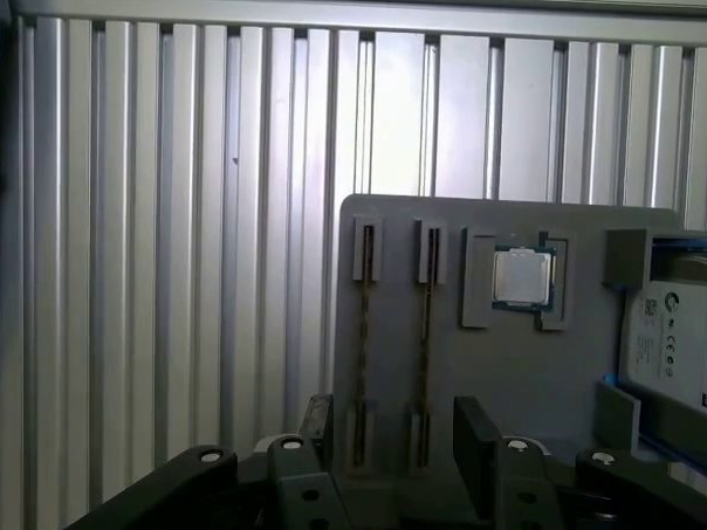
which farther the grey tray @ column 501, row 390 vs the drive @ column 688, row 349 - the grey tray
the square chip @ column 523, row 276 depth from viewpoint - 26.6 centimetres
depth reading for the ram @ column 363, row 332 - 27.2 centimetres
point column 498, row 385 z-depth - 27.6 centimetres
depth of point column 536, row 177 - 27.8 centimetres
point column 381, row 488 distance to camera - 28.0 centimetres
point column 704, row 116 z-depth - 27.8 centimetres
